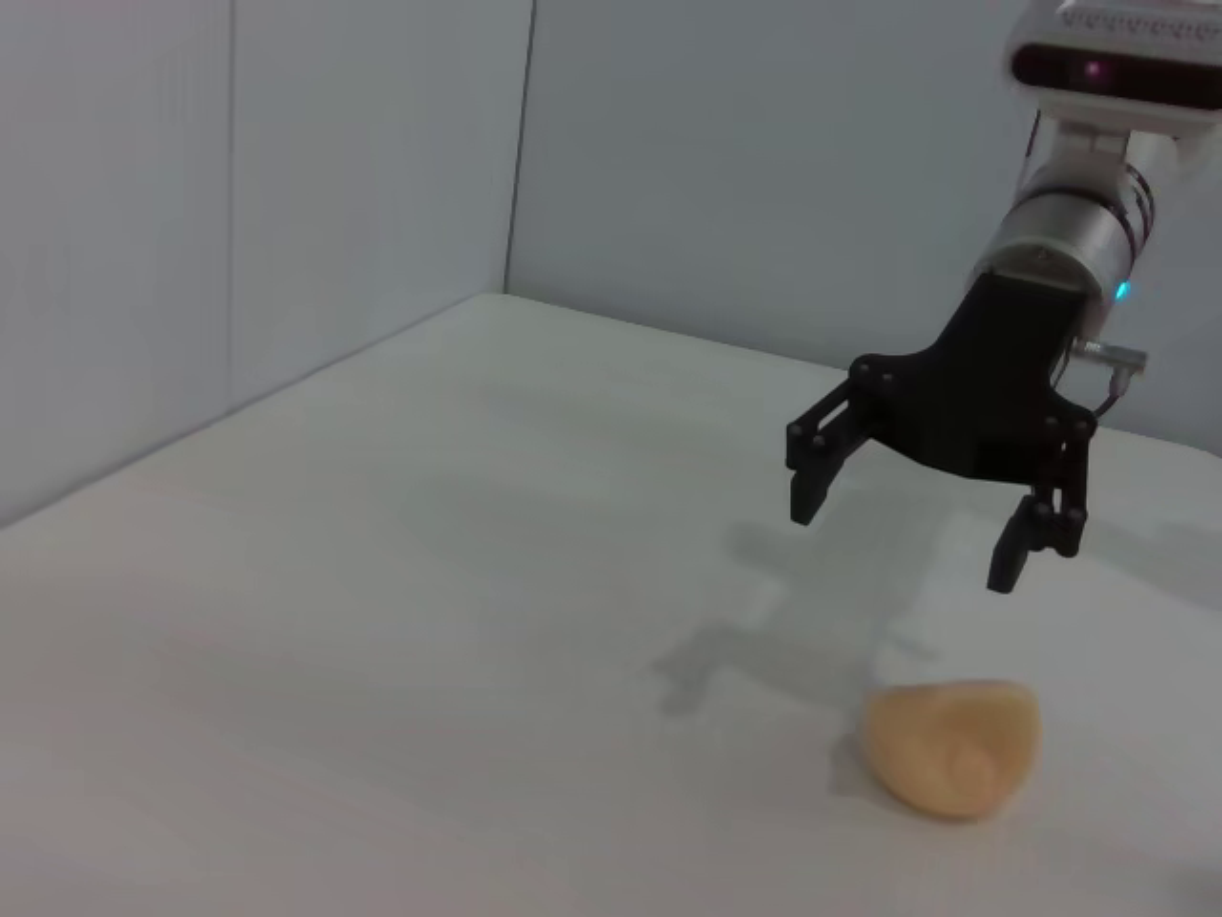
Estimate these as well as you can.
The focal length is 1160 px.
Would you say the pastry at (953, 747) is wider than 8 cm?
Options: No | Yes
No
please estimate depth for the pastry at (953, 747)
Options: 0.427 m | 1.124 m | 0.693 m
0.427 m
